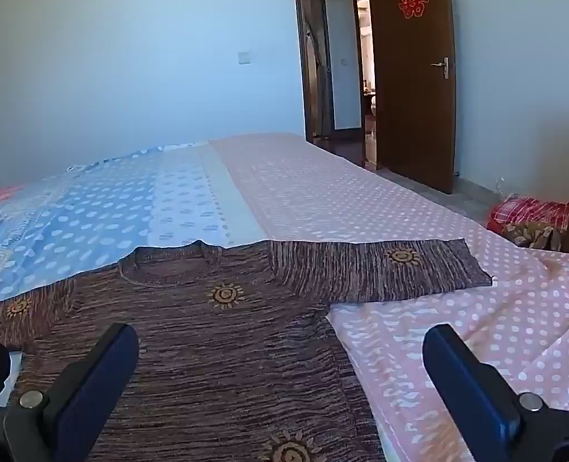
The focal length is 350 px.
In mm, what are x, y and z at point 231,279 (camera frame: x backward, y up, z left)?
(-497, -71, 78)

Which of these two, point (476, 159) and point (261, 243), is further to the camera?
point (476, 159)

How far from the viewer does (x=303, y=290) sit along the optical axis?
455mm

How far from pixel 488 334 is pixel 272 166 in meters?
0.826

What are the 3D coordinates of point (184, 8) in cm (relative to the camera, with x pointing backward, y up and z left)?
(-200.0, 158.2, 70.5)

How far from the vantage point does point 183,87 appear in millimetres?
2227

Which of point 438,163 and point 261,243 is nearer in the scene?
point 261,243

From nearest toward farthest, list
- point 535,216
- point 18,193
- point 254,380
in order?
point 254,380
point 18,193
point 535,216

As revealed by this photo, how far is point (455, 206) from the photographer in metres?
2.124

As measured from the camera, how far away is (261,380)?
327mm

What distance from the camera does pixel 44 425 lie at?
5.5 centimetres

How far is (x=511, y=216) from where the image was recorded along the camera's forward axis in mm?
1524

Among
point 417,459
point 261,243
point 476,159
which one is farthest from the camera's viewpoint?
point 476,159

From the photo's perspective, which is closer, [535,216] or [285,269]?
[285,269]

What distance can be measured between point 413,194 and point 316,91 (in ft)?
12.241

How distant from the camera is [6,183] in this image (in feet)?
6.535

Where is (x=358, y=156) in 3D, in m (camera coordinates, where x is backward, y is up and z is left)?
(-3.869, 0.865, -0.860)

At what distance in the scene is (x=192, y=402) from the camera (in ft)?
0.997

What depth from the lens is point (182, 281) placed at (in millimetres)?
501

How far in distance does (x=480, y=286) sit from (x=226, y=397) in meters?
0.359

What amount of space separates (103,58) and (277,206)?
2.091 meters

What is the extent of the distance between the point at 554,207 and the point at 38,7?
138.98 inches

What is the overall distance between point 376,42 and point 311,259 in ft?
9.326
